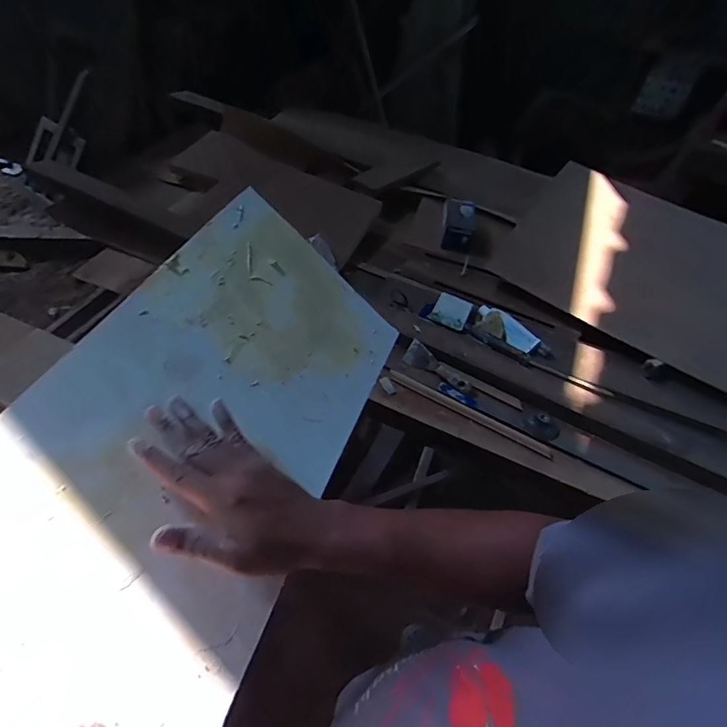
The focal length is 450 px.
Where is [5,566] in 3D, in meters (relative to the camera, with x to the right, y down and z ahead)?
(-0.254, 0.144, 0.319)

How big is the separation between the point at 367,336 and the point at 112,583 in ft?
1.315

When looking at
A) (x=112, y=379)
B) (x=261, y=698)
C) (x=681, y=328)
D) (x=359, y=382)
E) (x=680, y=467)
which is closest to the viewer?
(x=112, y=379)

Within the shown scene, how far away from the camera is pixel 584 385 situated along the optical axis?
100.1 centimetres

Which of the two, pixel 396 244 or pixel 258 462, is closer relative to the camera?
pixel 258 462

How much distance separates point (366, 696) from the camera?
1.366 feet

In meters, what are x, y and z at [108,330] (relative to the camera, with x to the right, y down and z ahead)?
(-0.236, -0.031, 0.416)

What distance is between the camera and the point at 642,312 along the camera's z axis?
3.794ft

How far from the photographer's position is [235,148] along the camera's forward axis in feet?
4.317

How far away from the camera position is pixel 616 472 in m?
0.909

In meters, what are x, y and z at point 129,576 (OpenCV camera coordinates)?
(-0.189, 0.172, 0.364)

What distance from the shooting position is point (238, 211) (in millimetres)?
548

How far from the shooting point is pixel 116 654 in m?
0.343

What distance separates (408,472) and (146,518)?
1.375 metres

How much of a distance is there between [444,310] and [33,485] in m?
0.889

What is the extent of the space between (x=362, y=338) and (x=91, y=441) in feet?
1.136

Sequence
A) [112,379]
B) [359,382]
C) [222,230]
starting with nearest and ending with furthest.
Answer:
[112,379] < [222,230] < [359,382]

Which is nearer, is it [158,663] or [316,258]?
[158,663]

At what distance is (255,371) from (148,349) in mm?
112

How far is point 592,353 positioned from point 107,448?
103.1 cm

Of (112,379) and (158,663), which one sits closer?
(158,663)

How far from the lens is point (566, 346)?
1.090 metres

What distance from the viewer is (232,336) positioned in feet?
1.627
